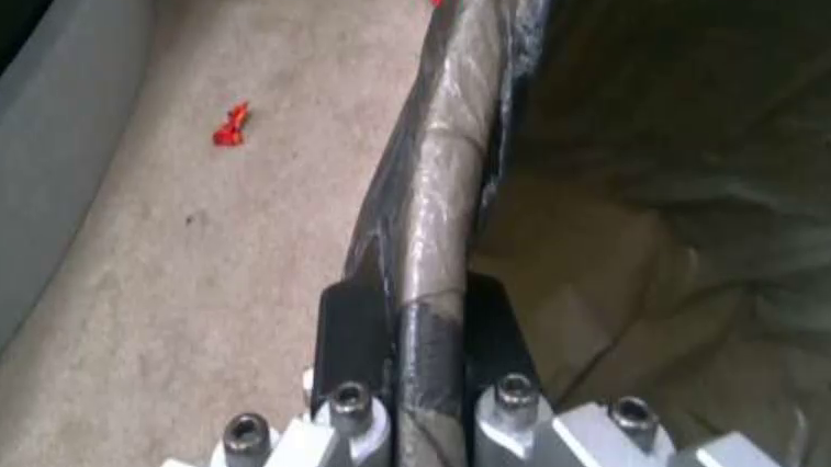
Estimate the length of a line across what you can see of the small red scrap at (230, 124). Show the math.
Physical span ≈ 6.0 cm
Edges: (226, 146), (234, 106)
Span in the image = √((234 − 226)² + (146 − 106)²) = 41 px
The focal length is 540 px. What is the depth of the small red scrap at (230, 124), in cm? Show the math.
Depth = focal length × physical span ÷ span in the image = 540 × 6.0 ÷ 41 = 79.0 cm
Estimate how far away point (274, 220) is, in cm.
71.8
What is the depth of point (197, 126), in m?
0.853
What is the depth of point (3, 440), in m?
0.568
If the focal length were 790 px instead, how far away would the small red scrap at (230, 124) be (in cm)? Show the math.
Depth = focal length × physical span ÷ span in the image = 790 × 6.0 ÷ 41 = 115.6 cm
